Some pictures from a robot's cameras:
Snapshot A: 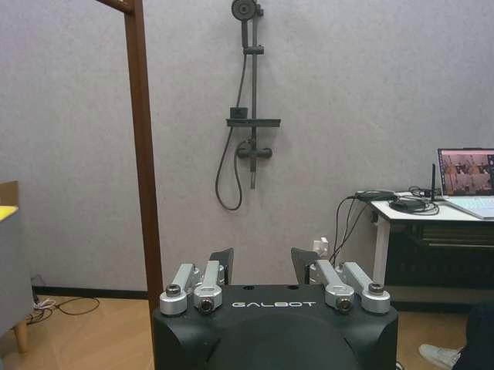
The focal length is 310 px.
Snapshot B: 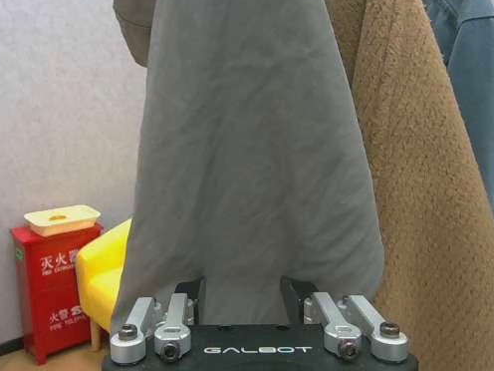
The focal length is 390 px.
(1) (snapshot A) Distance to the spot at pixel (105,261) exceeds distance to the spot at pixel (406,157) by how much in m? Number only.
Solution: 0.26
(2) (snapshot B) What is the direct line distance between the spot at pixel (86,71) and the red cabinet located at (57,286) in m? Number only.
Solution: 0.99
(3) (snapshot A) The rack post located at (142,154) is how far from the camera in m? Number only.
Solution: 0.87
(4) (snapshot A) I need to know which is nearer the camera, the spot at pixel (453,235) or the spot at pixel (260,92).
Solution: spot at pixel (453,235)
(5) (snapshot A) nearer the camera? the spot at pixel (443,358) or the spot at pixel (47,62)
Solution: spot at pixel (443,358)
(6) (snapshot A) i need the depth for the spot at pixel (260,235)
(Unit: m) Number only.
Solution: 1.78
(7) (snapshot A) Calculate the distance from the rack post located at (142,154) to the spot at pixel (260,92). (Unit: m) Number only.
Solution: 0.93
